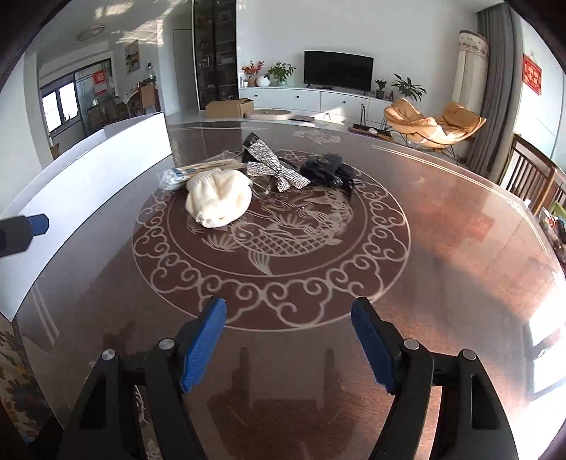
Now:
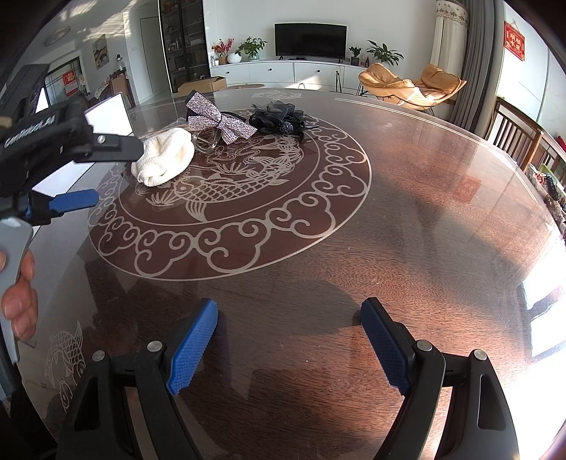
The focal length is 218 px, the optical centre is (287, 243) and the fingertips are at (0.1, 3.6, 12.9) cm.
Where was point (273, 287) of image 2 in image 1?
[336, 340]
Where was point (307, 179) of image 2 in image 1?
[358, 241]
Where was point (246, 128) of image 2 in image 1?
[300, 179]
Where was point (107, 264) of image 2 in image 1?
[165, 302]
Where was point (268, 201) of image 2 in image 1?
[327, 261]
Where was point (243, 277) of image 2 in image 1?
[311, 331]
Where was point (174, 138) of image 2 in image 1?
[234, 183]
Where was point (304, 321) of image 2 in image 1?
[361, 368]
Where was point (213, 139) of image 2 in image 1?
[267, 185]
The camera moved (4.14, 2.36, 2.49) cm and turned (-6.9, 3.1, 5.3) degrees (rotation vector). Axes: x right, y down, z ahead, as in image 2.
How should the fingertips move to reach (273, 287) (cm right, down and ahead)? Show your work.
Same point in image 1: (336, 340)
Lens distortion: too large to triangulate
Estimated depth ~ 12.7 cm
Right of the camera = (x - centre x) * depth / focal length = (273 - 287) * 12.7 / 218 = -0.8 cm
Down from the camera = (y - centre y) * depth / focal length = (287 - 243) * 12.7 / 218 = 2.6 cm
Offset = (right, down, depth) - fingertips = (-0.8, 2.6, 12.7) - (0.1, 3.6, 12.9) = (-0.9, -1.0, -0.2) cm
Would closing now pinch that exact spot? maybe
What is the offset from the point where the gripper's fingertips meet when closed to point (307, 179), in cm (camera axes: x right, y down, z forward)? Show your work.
Same point in image 1: (358, 241)
Lens distortion: too large to triangulate
Estimated depth ~ 19.1 cm
Right of the camera = (x - centre x) * depth / focal length = (307 - 287) * 19.1 / 218 = 1.8 cm
Down from the camera = (y - centre y) * depth / focal length = (179 - 243) * 19.1 / 218 = -5.6 cm
Offset = (right, down, depth) - fingertips = (1.8, -5.6, 19.1) - (0.1, 3.6, 12.9) = (1.7, -9.2, 6.2) cm
Would closing now pinch that exact spot? no
